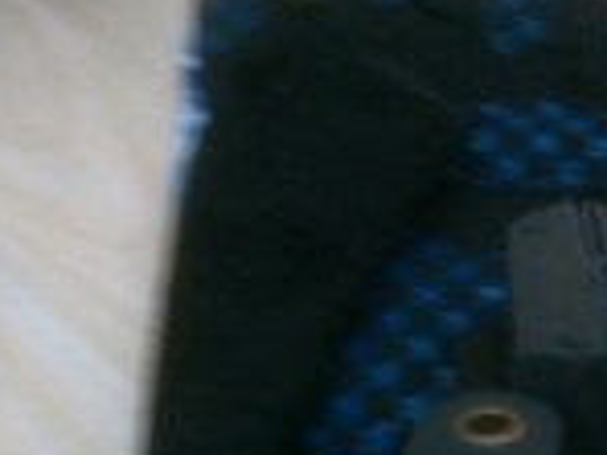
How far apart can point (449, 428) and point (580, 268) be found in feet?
0.083

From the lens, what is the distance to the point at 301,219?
0.137 m

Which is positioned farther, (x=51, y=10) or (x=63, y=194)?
(x=51, y=10)

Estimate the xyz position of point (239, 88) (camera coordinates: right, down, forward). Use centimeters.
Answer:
(-1.0, -2.3, 15.4)

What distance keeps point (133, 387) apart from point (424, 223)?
53mm

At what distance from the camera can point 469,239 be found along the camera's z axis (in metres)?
0.131

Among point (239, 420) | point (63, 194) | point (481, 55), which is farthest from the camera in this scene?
point (63, 194)

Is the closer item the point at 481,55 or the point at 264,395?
the point at 264,395

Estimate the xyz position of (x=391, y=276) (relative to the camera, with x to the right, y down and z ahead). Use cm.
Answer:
(1.3, 0.7, 13.1)

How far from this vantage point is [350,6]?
0.161 metres

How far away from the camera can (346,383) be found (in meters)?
0.124

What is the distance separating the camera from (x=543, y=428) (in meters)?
0.067

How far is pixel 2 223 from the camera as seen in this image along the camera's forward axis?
0.171 m

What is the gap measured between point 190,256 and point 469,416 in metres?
0.076

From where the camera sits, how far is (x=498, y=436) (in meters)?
0.067

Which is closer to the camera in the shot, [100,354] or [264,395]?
[264,395]

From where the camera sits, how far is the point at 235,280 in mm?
135

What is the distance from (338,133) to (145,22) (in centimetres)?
6.2

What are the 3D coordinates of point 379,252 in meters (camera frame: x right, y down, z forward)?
(0.011, 0.004, 0.131)

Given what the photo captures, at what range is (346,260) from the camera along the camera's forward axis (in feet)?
0.433

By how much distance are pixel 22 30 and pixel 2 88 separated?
14mm

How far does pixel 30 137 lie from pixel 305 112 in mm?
59

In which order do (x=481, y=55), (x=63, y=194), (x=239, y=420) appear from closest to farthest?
(x=239, y=420)
(x=481, y=55)
(x=63, y=194)
